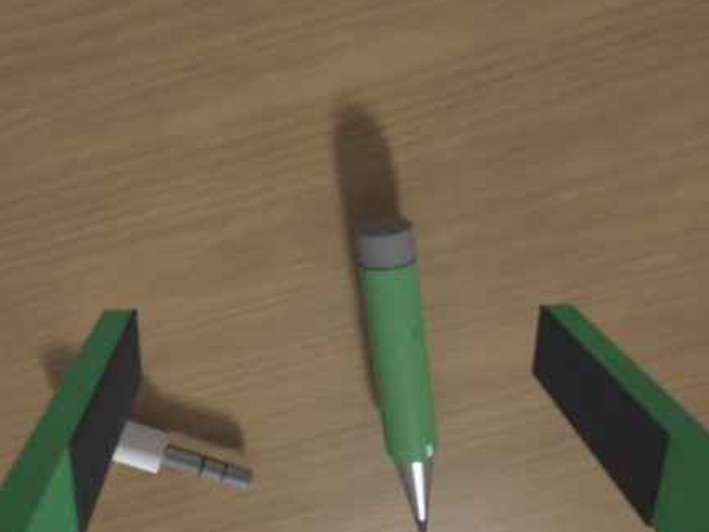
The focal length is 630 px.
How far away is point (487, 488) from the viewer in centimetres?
22.6

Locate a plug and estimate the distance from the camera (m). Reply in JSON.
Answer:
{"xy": [154, 448], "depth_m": 0.196}

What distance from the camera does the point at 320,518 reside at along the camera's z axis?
0.224 metres

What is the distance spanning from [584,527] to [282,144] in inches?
6.66

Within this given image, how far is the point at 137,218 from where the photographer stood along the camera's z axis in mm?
182

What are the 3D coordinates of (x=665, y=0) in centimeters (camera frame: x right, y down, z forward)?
(8.5, -7.3, 17.7)

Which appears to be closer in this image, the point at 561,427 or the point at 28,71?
the point at 28,71

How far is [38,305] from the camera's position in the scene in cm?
18.8

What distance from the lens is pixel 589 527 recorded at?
9.29 inches

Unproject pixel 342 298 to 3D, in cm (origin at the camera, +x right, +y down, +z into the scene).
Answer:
(-0.4, 1.0, 19.7)

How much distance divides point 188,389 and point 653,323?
0.148m

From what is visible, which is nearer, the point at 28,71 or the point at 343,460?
the point at 28,71

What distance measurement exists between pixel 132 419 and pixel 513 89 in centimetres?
15.6

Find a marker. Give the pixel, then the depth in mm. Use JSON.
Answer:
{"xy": [399, 354], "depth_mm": 187}

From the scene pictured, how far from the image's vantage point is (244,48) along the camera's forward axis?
0.169m

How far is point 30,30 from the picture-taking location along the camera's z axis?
0.161m

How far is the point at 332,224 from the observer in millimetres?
189

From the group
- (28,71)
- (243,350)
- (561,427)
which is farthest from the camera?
(561,427)

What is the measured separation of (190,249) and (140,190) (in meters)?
0.023
